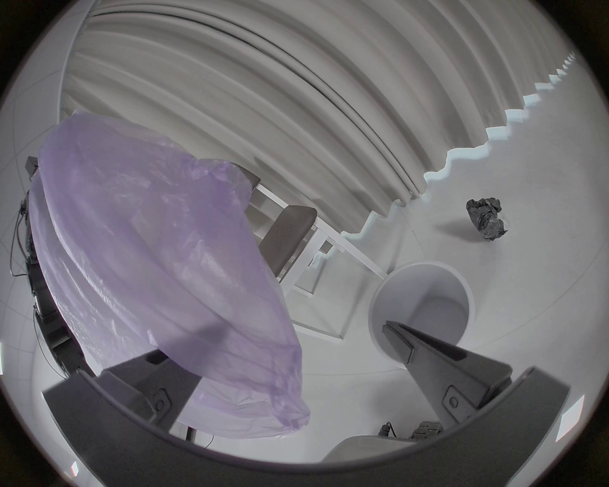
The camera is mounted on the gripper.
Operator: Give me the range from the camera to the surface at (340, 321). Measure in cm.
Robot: 70.3 cm
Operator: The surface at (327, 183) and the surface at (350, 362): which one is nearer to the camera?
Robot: The surface at (350, 362)
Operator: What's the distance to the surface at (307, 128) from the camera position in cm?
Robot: 56.9 cm
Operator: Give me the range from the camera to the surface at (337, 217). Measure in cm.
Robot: 88.4 cm
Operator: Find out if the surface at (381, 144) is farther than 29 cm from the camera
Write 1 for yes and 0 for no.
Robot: 1
